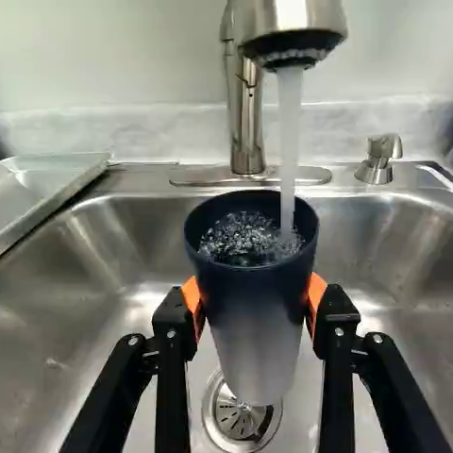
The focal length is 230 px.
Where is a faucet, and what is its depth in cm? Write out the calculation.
Position in the image: (375, 172)
Endpoints: (371, 183), (391, 133)
Span in the image = sqrt((391 - 371)^2 + (183 - 133)^2) = 54 px
True span: about 7.3 cm
Depth = focal length * true span / span in the image = 230 * 7.3 / 54 = 31.1 cm
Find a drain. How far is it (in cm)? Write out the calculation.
Position in the image: (239, 427)
Endpoints: (203, 400), (272, 437)
Span in the image = sqrt((272 - 203)^2 + (437 - 400)^2) = 78 px
True span: about 10.5 cm
Depth = focal length * true span / span in the image = 230 * 10.5 / 78 = 31.0 cm
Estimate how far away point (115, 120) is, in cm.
40.5
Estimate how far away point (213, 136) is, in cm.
41.0
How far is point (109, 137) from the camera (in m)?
0.422
